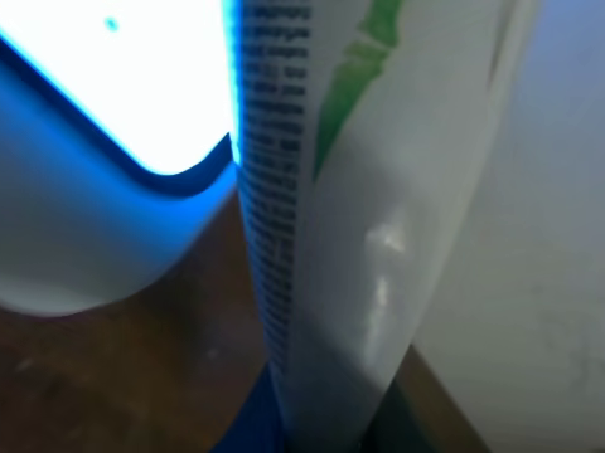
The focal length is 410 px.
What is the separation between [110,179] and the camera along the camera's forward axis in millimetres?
93

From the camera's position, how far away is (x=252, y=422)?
0.06 meters

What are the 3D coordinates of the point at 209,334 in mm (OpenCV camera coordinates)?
(-43, 50, 193)

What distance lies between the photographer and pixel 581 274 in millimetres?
253

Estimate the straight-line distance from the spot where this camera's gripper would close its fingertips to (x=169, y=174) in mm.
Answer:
60

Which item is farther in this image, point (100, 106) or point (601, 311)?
point (601, 311)

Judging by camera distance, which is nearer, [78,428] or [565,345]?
[78,428]

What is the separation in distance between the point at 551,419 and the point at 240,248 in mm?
433

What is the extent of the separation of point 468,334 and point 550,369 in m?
0.09

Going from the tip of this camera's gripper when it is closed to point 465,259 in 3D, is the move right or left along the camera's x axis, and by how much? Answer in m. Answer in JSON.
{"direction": "right", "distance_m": 0.108}

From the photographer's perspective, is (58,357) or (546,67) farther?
(546,67)

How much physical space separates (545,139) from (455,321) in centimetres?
19.3

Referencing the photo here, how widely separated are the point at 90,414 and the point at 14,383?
0.03m

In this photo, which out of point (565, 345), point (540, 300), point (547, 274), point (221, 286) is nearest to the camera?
point (221, 286)

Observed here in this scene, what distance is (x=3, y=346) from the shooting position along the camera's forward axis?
127mm

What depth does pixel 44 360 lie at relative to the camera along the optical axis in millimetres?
136

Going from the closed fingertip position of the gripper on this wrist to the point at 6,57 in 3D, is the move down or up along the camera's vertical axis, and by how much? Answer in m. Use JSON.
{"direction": "up", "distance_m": 0.066}

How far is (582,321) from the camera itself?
28.9 centimetres

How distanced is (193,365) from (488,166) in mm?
176

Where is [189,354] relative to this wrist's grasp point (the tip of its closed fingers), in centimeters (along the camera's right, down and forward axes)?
(-5.3, 2.2, 8.7)

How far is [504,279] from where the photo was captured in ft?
0.91

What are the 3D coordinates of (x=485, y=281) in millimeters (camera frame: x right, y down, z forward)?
(131, 39, 286)

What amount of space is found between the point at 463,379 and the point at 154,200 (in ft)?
1.37

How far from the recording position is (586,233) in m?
0.23

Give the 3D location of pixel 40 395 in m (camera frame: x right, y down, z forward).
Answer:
(-0.083, 0.054, 0.134)

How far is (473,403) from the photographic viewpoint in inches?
18.25

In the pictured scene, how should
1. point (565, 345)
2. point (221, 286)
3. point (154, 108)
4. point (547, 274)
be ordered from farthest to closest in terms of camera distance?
1. point (565, 345)
2. point (547, 274)
3. point (221, 286)
4. point (154, 108)
